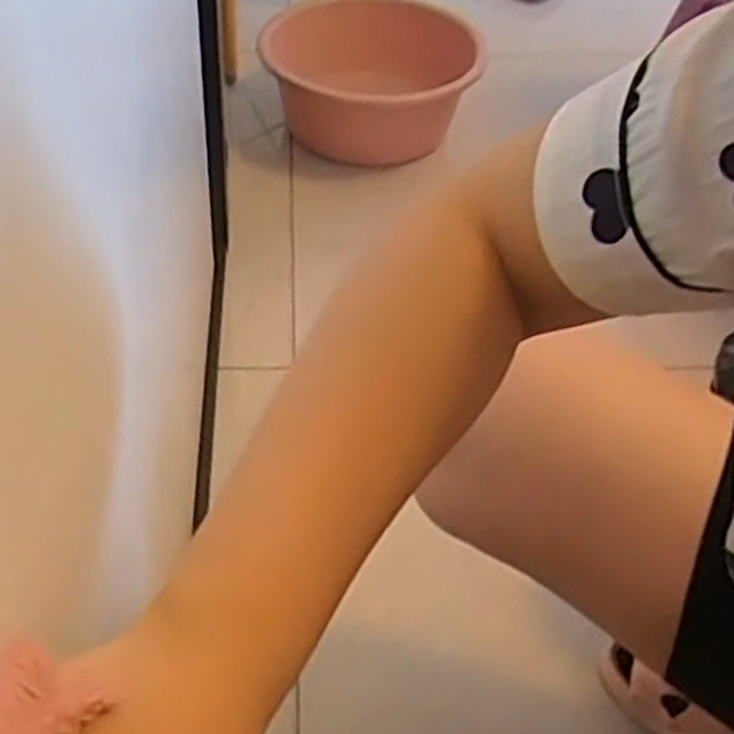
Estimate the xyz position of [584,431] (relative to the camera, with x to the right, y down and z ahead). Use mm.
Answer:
(137, 41, 586)

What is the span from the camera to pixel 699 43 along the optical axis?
29.0 cm

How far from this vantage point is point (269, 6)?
7.738ft

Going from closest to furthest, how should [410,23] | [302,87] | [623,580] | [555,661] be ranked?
[623,580]
[555,661]
[302,87]
[410,23]

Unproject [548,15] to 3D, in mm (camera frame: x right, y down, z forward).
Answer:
(351, -684, 1766)

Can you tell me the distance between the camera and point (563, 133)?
0.33m

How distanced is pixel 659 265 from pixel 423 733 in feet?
2.13

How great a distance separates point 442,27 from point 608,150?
138.9 centimetres

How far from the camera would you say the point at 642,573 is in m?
0.58

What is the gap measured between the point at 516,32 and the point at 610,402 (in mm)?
1300

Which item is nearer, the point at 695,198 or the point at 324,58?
the point at 695,198

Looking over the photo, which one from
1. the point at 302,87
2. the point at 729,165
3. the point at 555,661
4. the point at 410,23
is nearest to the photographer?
the point at 729,165

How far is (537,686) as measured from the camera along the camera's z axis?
860mm

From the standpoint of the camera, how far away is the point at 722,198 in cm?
29.4

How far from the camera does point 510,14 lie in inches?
69.24

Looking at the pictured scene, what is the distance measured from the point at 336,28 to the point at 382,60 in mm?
104

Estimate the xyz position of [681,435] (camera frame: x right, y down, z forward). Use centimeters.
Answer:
(19.4, 4.2, 57.9)

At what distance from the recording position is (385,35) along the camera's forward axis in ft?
5.07

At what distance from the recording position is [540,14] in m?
1.76

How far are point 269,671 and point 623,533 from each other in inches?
13.53

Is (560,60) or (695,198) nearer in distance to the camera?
(695,198)

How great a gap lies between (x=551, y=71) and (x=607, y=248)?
4.818ft

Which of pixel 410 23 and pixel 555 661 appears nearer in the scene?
pixel 555 661
